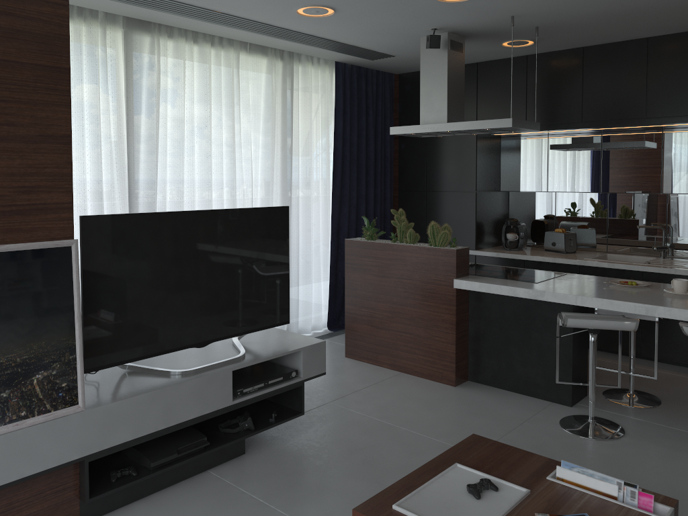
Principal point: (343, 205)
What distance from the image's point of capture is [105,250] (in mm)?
2680

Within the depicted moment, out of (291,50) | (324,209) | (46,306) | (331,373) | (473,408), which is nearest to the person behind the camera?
(46,306)

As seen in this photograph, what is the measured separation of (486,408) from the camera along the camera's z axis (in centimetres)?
374

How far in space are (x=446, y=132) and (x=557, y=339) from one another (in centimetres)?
166

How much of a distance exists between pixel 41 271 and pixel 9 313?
0.61ft

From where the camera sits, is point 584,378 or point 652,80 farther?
point 652,80

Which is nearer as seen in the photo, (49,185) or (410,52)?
(49,185)

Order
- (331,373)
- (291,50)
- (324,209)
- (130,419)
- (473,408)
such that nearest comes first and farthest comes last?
(130,419), (473,408), (331,373), (291,50), (324,209)

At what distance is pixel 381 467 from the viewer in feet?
9.80

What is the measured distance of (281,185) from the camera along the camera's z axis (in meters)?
5.27

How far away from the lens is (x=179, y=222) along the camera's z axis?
296cm

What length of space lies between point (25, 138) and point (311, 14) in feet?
7.25

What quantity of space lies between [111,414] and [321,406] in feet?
5.20

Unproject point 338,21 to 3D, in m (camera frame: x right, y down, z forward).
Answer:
(-0.04, -1.29, 4.15)

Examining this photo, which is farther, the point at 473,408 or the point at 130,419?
the point at 473,408

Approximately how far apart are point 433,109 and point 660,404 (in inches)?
99.7

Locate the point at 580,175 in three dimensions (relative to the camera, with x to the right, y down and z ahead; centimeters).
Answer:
(219, -27, 548)

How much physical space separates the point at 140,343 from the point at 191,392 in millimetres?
337

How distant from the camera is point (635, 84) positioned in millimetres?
4698

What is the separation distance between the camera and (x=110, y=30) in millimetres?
4067

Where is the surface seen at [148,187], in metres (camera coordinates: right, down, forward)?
(-1.41, -0.13, 4.27)

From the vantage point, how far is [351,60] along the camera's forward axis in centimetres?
553

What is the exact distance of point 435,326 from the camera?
423 cm
